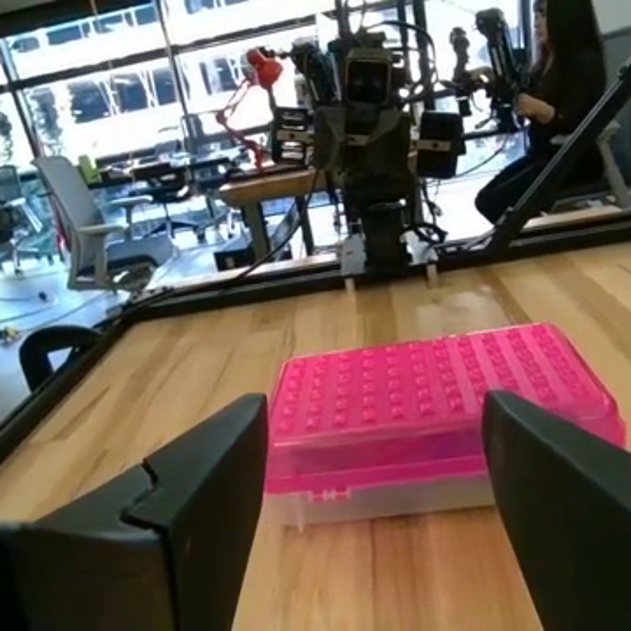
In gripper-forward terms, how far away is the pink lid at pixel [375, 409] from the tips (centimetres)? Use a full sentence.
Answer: The approach-axis offset between the TCP and the pink lid at pixel [375, 409] is 20.3 centimetres.
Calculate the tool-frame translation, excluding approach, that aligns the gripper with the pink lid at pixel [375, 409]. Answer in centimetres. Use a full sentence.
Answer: The gripper should go 1.9 centimetres to the right and 10.8 centimetres down.
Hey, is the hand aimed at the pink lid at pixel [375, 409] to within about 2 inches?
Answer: no
